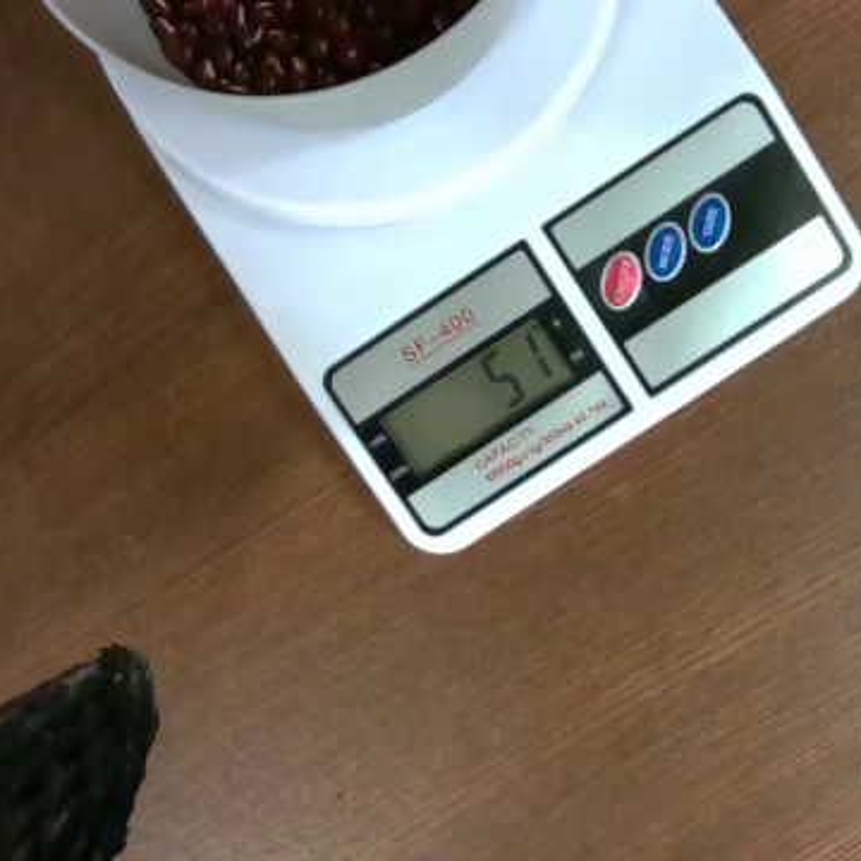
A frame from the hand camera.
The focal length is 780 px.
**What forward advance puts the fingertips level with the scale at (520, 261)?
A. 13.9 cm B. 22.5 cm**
A.

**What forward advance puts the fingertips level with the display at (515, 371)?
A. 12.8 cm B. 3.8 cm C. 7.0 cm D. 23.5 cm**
A.

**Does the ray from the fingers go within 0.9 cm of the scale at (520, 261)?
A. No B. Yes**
A.

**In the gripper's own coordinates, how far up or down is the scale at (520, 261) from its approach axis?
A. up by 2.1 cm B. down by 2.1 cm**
A.

